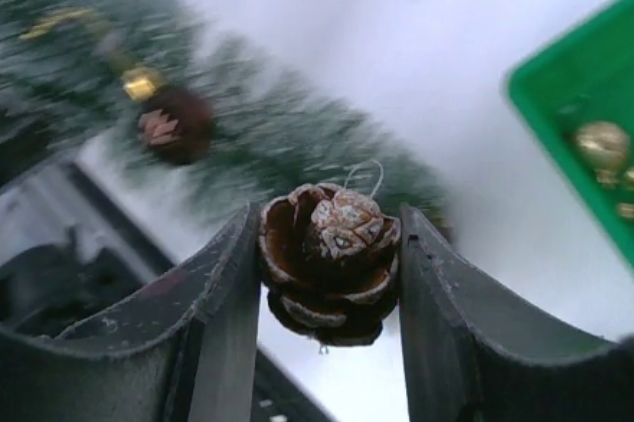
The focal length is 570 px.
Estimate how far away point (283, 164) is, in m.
0.291
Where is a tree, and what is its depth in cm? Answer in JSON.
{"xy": [283, 137], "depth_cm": 29.1}
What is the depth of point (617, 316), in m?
0.376
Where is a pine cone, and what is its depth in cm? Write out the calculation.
Pixel: (327, 241)
Edge pixels: (325, 343), (331, 184)
Size in pixels = sqrt((331 - 325)^2 + (343 - 184)^2) = 159 px
Real size: about 3.5 cm
Depth = focal length * real size / size in pixels = 570 * 3.5 / 159 = 12.5 cm
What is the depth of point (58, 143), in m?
0.302
